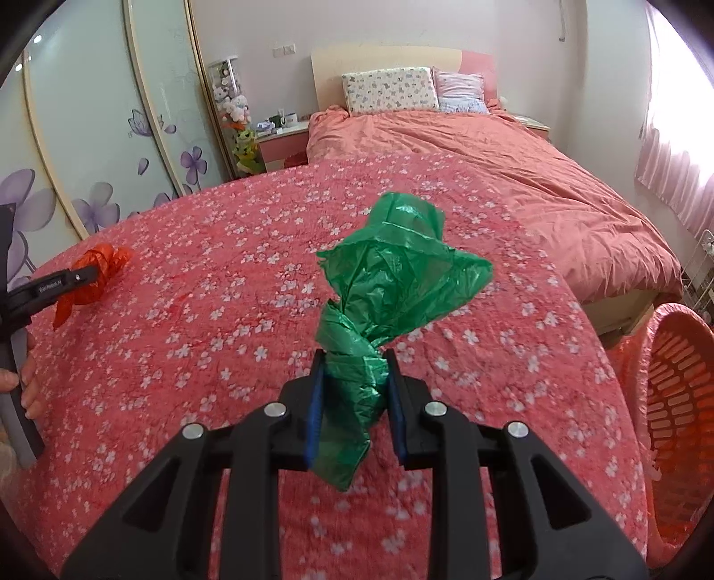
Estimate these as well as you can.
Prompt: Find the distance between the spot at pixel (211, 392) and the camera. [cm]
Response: 14.9 cm

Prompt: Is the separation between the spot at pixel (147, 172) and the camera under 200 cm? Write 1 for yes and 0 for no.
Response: 1

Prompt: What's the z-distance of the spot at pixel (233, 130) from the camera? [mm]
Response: 1774 mm

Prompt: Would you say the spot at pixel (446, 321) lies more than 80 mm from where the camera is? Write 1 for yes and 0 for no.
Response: 1

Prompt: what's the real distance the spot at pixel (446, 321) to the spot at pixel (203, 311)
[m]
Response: 0.184 m

